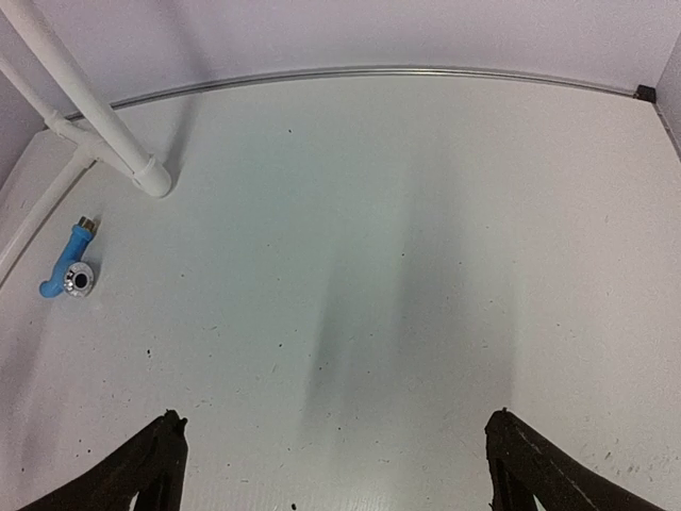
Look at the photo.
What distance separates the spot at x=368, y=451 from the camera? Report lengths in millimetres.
234 millimetres
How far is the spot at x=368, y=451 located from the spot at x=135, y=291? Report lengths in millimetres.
268 millimetres
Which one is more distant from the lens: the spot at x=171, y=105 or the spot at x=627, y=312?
the spot at x=171, y=105
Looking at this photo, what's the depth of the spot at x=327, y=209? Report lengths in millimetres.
335 millimetres
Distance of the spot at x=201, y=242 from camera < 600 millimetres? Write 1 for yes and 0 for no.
1
